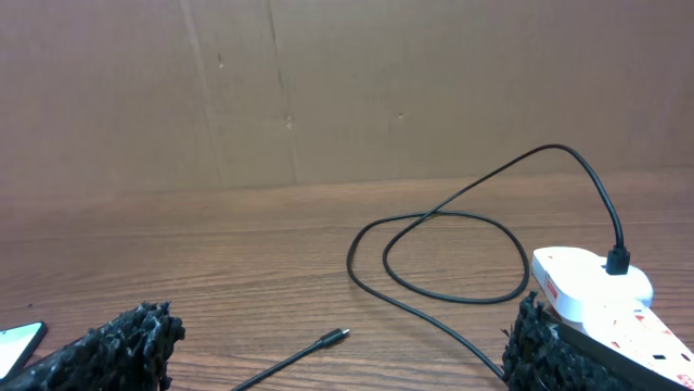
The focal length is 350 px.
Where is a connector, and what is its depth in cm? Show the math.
Pixel: (618, 256)
Endpoints: (615, 274), (621, 246)
Size in pixels = sqrt((621 - 615)^2 + (274 - 246)^2) = 29 px
True size ≈ 2.4 cm
Depth = focal length * true size / size in pixels = 350 * 2.4 / 29 = 29.0 cm
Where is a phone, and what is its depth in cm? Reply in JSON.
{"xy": [20, 338], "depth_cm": 35.3}
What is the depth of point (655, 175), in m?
0.554
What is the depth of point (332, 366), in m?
0.299
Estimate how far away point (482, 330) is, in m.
0.317
